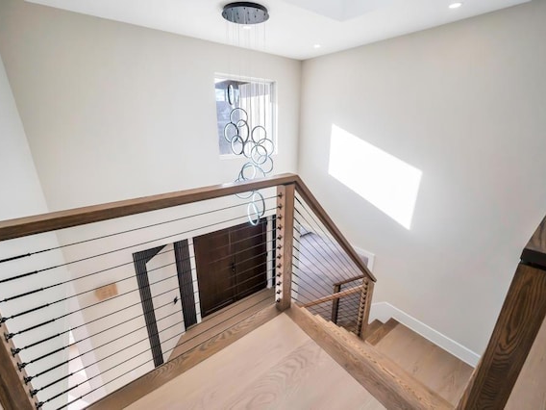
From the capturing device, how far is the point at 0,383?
2.92ft

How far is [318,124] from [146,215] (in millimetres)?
3150

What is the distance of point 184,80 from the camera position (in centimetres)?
323

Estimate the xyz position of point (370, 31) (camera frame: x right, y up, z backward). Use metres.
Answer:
(1.14, 2.02, -2.92)

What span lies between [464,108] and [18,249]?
169 inches

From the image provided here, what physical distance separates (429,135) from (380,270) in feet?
6.99

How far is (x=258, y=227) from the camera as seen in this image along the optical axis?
5.23 metres

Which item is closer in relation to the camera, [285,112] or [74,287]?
[74,287]

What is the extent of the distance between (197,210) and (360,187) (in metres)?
2.60

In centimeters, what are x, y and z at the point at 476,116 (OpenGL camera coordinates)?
(225, 97, -278)

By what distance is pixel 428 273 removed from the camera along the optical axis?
347 cm

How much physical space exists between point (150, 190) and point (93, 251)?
3.23 feet

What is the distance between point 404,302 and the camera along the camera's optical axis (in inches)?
149

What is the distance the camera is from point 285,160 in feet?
15.8

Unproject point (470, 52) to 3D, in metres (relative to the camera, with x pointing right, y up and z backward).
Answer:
(2.13, 1.64, -2.71)

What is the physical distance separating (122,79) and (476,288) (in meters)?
4.84

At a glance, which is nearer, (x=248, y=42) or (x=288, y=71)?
(x=248, y=42)

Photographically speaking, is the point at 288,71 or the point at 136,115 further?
the point at 288,71

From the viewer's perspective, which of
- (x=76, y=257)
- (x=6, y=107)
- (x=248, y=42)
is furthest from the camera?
(x=248, y=42)

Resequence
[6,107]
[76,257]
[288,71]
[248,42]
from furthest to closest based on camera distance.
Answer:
[288,71] → [248,42] → [76,257] → [6,107]

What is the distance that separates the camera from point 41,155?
8.19 feet

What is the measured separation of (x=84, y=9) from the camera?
7.70 ft

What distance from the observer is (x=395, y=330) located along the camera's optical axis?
3.73 metres
